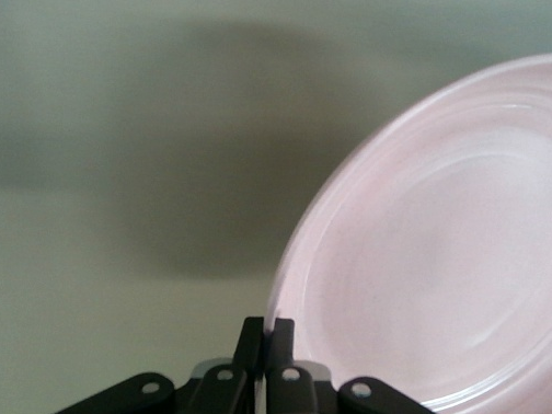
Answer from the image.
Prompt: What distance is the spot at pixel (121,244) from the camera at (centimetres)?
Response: 34.1 centimetres

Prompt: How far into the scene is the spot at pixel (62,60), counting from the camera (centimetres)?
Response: 26.8 centimetres

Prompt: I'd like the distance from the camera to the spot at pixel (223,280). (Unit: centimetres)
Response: 37.3 centimetres

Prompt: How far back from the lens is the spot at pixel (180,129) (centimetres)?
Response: 30.0 centimetres

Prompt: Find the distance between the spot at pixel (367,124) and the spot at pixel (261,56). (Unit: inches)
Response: 3.7 inches

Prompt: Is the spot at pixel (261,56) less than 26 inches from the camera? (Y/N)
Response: Y

